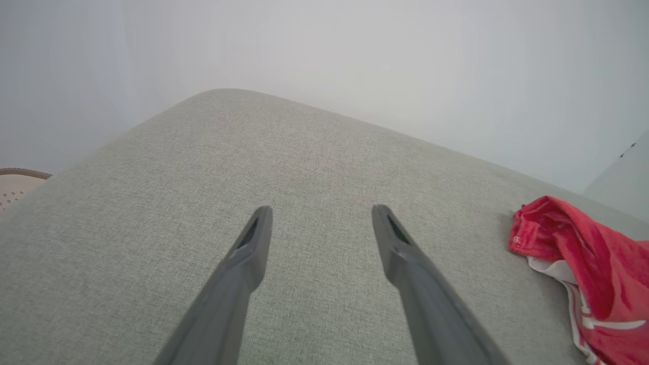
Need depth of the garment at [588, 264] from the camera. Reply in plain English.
About 21.9 cm.
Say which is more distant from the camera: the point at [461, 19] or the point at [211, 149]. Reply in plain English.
The point at [461, 19] is the more distant one.
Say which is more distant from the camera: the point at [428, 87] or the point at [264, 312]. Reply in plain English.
Probably the point at [428, 87].
